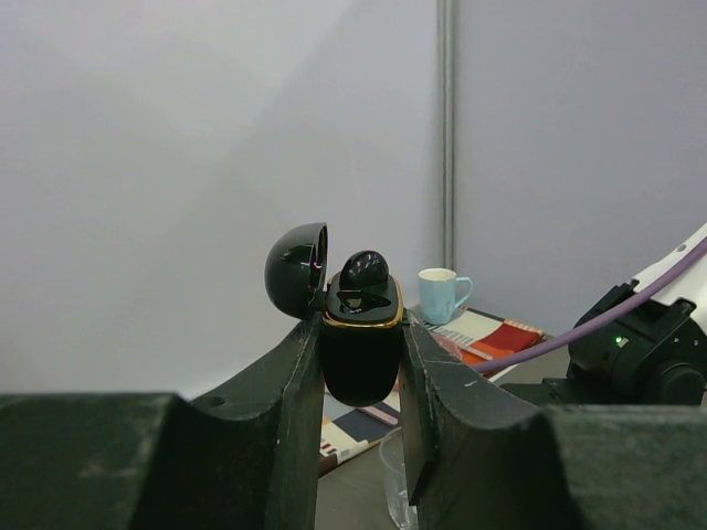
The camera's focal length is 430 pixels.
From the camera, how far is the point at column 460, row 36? Its depth is about 978 millimeters.
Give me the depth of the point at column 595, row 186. 811 millimeters, roughly.
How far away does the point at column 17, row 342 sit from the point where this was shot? 600 millimeters or so.
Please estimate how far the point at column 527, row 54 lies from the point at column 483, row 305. ~575 millimeters
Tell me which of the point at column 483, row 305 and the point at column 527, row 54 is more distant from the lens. It's the point at column 483, row 305.
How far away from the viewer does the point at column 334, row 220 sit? Close to 905 millimeters.
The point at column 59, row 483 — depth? About 30 millimeters.
